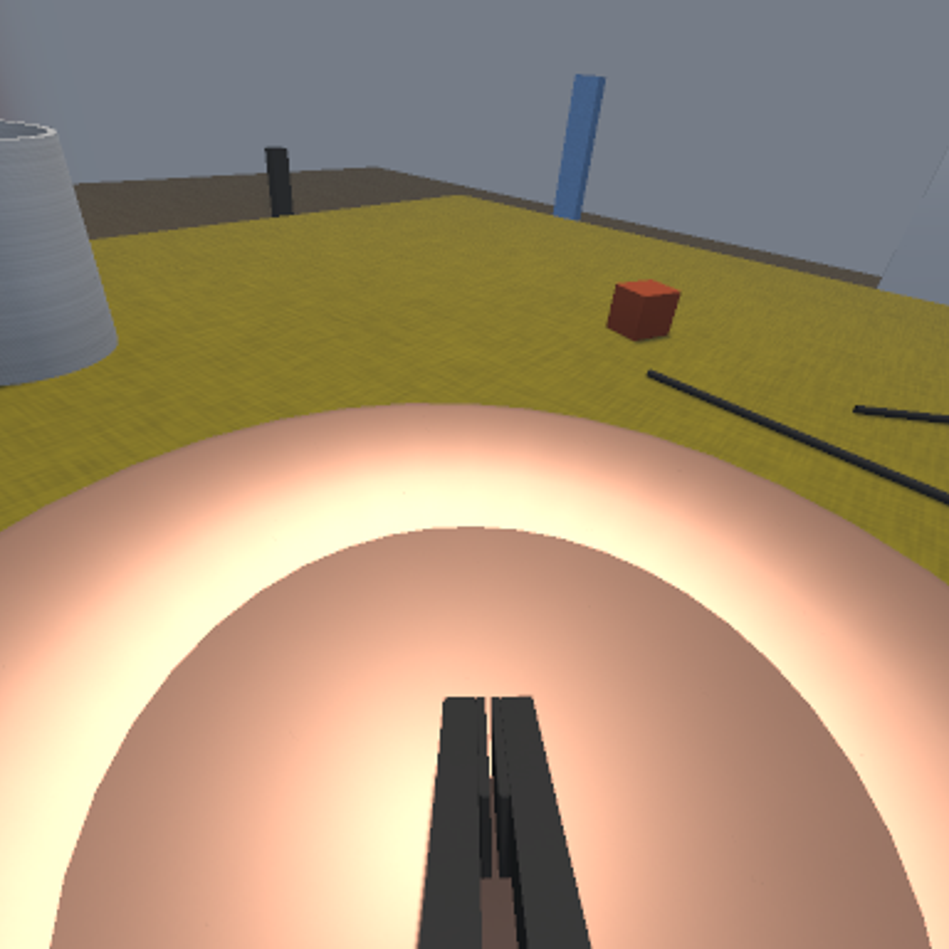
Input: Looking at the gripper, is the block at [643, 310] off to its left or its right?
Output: Easy: right.
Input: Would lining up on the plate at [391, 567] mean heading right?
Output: no
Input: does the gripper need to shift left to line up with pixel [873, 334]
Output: no
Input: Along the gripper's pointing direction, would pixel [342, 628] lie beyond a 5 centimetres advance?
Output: no
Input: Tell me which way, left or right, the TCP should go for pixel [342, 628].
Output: left
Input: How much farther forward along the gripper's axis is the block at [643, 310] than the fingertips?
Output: About 8.9 inches along the axis.
